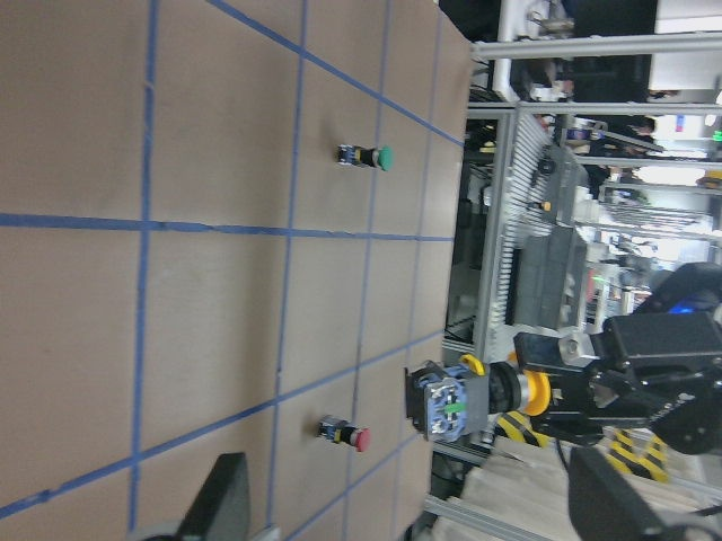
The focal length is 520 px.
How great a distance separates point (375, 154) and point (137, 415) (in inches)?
18.79

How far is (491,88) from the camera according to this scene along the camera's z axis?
1.865 metres

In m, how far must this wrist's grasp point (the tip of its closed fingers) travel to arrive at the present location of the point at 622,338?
0.241

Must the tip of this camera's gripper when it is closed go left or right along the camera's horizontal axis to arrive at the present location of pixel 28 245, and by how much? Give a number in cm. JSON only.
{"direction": "left", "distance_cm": 28.1}

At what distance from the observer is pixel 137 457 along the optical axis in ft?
1.795

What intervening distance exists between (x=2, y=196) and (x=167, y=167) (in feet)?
0.524

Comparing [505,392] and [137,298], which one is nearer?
[505,392]

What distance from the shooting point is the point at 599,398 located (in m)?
0.366

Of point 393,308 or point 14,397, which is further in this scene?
point 393,308

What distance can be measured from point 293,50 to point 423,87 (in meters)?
0.436

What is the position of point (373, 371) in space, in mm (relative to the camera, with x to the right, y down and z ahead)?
(20, 197, 1043)

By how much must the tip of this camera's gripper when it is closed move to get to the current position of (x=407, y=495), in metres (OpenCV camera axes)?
(0.099, 0.511, 1.172)

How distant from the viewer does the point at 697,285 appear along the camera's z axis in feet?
1.280

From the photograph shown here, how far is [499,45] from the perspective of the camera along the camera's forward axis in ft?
4.082

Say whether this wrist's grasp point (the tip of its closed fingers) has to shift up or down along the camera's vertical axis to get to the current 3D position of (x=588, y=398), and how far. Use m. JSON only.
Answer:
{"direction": "down", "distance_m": 0.034}

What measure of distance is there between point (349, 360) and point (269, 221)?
1.167ft

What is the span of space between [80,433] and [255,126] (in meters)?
0.381

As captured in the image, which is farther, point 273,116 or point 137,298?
point 273,116

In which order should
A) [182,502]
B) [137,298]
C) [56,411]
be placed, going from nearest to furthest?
[56,411], [137,298], [182,502]

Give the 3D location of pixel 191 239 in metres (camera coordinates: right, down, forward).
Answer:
(-0.188, -0.036, 0.569)

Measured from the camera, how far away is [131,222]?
19.65 inches

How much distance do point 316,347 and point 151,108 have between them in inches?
17.82

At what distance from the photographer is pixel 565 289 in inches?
77.90

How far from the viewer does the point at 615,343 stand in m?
0.345

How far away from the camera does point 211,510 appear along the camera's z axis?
0.376ft

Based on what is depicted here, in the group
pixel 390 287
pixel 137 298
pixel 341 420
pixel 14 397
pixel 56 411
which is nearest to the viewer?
pixel 14 397

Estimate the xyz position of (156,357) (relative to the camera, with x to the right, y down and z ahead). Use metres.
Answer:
(-0.219, 0.090, 0.551)
